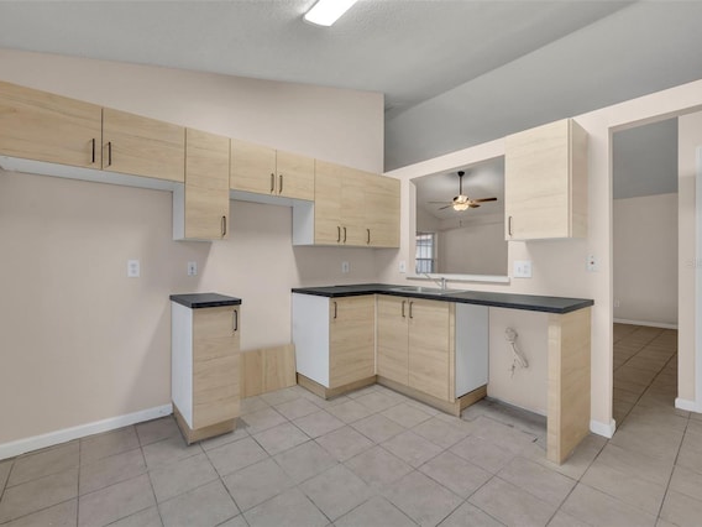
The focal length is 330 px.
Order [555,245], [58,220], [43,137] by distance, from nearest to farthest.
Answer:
[43,137]
[58,220]
[555,245]

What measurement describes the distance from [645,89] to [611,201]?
2139 mm

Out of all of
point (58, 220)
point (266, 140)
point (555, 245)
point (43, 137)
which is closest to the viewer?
point (43, 137)

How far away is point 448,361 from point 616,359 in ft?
9.97

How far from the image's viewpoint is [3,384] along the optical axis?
6.20 feet

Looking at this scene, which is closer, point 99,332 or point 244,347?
point 99,332

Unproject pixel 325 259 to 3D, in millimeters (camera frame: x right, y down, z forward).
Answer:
(-279, -47, 3498)

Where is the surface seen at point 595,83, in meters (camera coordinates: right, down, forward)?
(2.47, -1.83, 3.46)

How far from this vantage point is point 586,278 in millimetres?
2378

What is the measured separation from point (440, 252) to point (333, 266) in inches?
271

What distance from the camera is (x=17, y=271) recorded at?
1935 millimetres

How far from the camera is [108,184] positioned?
7.35 feet

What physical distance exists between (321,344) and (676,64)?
161 inches

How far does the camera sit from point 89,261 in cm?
217

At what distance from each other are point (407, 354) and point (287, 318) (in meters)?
1.19

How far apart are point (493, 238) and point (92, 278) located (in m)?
8.56

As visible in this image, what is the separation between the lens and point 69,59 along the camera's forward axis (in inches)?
81.6

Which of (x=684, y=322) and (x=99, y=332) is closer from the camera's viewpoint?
(x=99, y=332)

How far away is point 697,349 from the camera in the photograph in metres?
2.76

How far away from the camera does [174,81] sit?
2496mm

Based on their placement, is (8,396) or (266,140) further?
(266,140)

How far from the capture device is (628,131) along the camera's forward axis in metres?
4.80

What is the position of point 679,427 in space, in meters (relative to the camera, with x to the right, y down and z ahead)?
(2.34, 1.17, 2.46)
